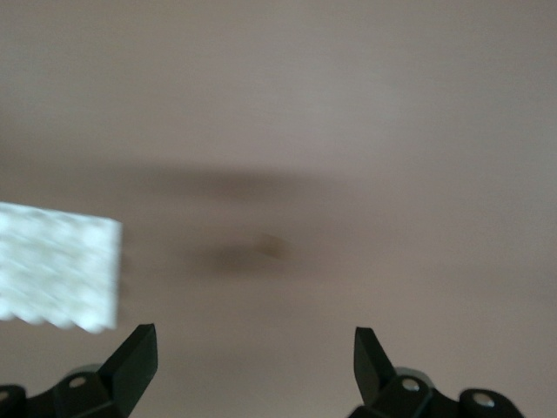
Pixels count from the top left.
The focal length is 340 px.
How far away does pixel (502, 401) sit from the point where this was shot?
Close to 3.7 inches.
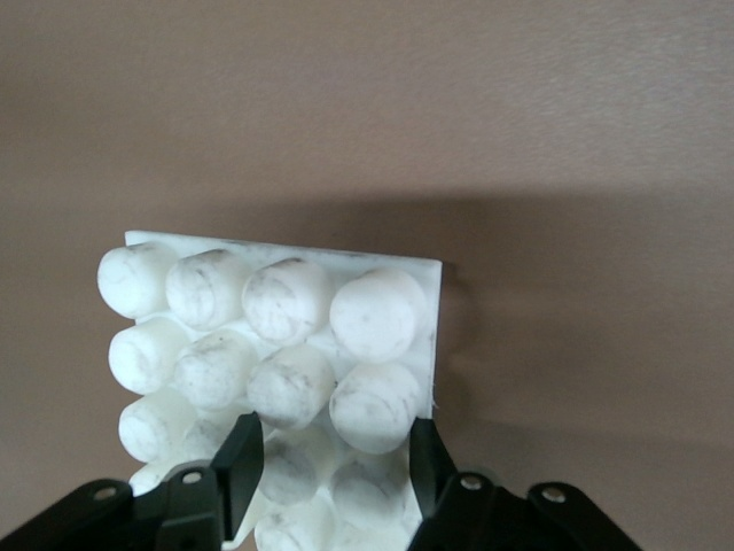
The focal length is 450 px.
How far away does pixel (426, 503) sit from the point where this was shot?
Close to 4.6 inches.
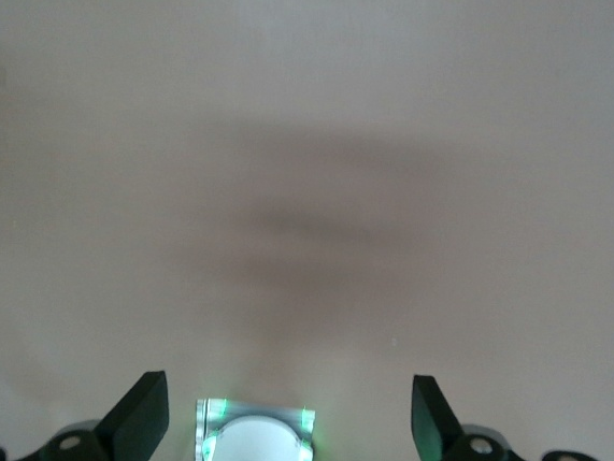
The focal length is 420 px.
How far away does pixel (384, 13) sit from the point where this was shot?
Close to 17.9 inches.
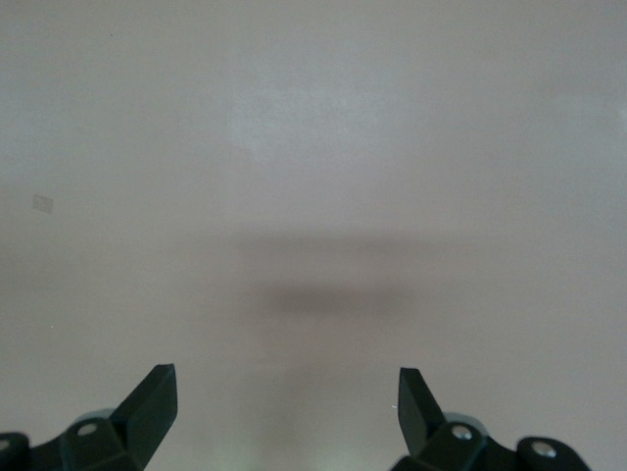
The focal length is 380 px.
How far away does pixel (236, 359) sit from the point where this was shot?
Close to 23.5 inches.
